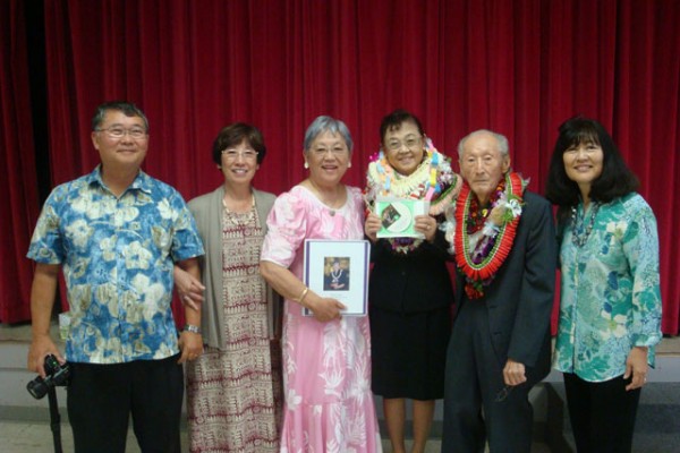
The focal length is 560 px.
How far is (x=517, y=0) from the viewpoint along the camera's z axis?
144 inches

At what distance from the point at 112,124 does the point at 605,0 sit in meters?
3.14

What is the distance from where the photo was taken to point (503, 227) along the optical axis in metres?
2.00

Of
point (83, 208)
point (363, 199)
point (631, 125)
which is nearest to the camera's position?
point (83, 208)

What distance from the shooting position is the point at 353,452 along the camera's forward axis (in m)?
2.32

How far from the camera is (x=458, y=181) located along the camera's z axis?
7.71 feet

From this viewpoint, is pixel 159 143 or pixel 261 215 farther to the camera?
pixel 159 143

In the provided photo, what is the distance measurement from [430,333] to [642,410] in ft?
3.93

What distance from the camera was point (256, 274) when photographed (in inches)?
91.0

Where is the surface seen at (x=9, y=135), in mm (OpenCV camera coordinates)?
(-2329, -643, 3973)

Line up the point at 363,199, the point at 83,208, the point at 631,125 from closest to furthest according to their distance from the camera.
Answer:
the point at 83,208 → the point at 363,199 → the point at 631,125

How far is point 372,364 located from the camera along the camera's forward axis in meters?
2.41

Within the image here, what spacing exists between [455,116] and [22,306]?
3.37 metres

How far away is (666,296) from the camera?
371 cm

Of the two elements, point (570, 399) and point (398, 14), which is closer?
point (570, 399)

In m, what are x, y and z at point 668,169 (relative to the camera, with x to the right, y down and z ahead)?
(2.12, -0.37, 3.64)

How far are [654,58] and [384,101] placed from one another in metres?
1.76

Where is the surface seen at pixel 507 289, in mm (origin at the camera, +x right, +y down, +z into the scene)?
(599, 225, 2020)

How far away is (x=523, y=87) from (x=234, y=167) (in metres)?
2.23

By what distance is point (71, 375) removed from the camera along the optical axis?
6.75ft

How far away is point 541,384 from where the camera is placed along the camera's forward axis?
118 inches

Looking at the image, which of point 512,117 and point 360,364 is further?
point 512,117

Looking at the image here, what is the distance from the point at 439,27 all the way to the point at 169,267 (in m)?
2.49
